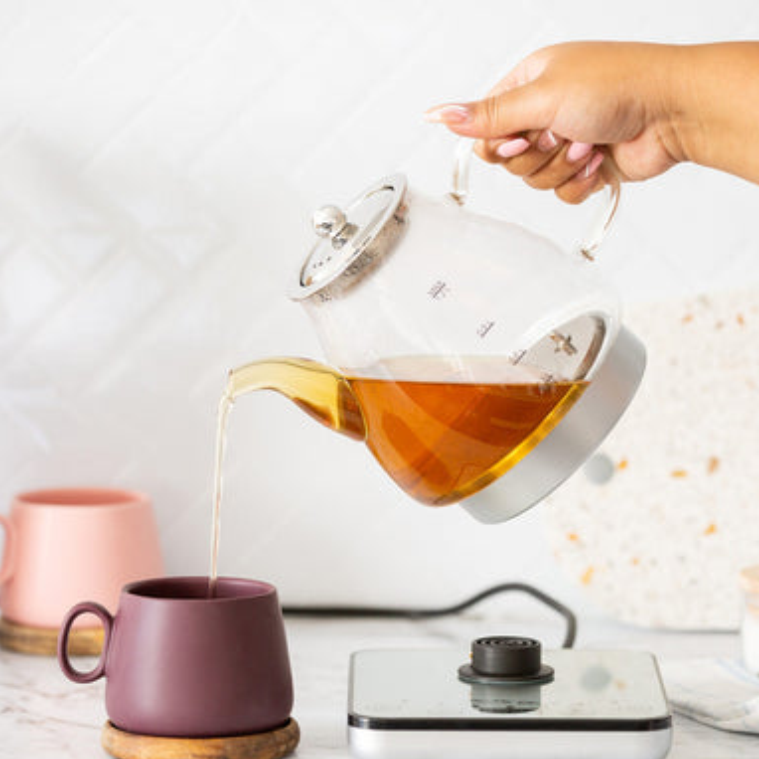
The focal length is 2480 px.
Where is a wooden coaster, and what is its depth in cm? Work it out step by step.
Location: (201, 748)
Endpoints: (104, 748), (297, 744)
Size in the image = √((297 - 104)² + (748 - 744)²) = 193 px
Actual size ≈ 10.0 cm
Distance from the camera = focal length · actual size / size in the image = 2480 · 10.0 / 193 = 128.5 cm
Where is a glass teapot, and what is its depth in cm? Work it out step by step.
Location: (455, 348)
Endpoints: (301, 269), (610, 424)
Size in the image = √((610 - 301)² + (424 - 269)²) = 346 px
Actual size ≈ 17.2 cm
Distance from the camera = focal length · actual size / size in the image = 2480 · 17.2 / 346 = 123.3 cm
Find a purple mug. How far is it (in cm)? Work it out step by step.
Location: (189, 658)
Endpoints: (58, 646), (289, 668)
Size in the image = √((289 - 58)² + (668 - 646)²) = 232 px
Actual size ≈ 12.0 cm
Distance from the camera = focal length · actual size / size in the image = 2480 · 12.0 / 232 = 128.3 cm
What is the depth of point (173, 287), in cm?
161.9
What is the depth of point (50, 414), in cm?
163.7
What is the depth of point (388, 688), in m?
1.33
